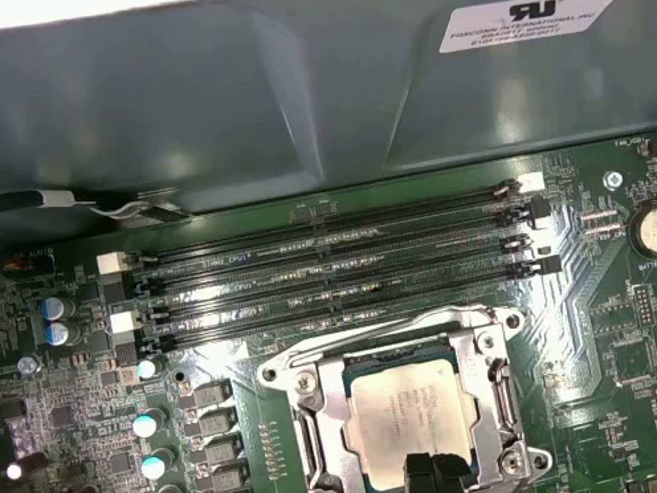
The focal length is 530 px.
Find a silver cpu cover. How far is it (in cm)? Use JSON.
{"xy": [448, 402], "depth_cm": 19.3}
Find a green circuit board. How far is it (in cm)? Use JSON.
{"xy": [624, 324], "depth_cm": 20.9}
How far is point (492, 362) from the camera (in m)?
0.198
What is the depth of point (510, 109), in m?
0.149
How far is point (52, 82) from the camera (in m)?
0.088
